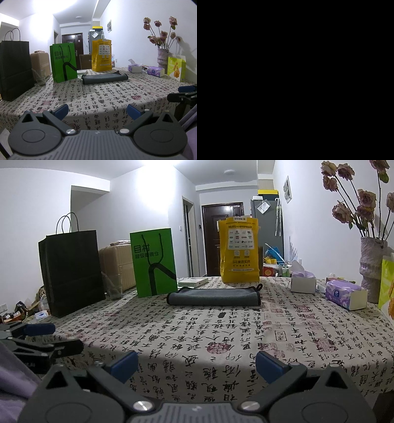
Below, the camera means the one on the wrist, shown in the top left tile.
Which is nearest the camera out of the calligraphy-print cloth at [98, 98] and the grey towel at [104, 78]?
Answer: The calligraphy-print cloth.
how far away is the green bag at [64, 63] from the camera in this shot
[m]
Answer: 0.609 meters.
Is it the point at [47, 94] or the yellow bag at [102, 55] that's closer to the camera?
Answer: The point at [47, 94].
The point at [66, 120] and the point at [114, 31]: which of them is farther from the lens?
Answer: The point at [114, 31].
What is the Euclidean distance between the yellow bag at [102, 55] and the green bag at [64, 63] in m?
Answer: 0.372 meters.
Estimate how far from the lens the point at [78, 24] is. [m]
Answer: 4.214 meters.
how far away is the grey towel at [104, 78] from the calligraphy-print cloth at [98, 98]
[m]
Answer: 0.214 meters.
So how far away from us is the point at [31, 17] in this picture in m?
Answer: 1.806 meters.
